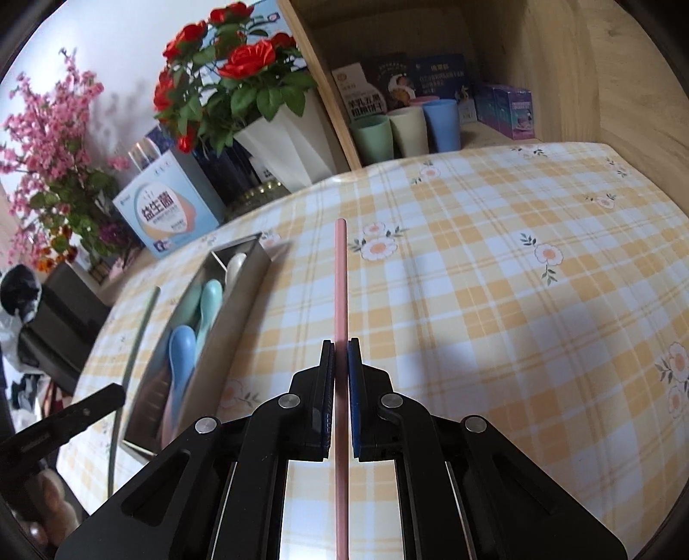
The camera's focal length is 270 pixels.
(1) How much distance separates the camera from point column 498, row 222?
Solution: 241 millimetres
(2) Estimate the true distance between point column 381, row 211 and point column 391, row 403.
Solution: 288 millimetres
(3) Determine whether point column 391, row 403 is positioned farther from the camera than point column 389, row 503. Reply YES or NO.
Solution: NO
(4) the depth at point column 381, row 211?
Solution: 328 millimetres
